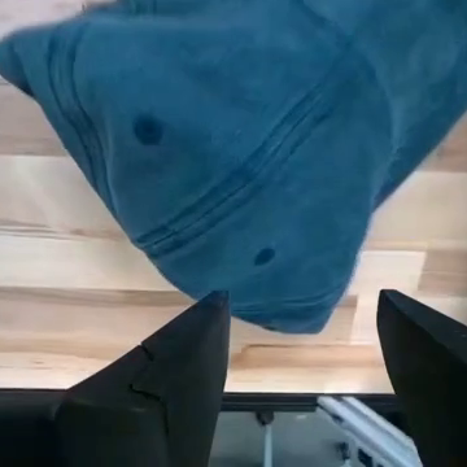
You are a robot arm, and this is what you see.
How far are the fingers' ends from the blue hat, in centimeters? Roughly is fine.
9 cm
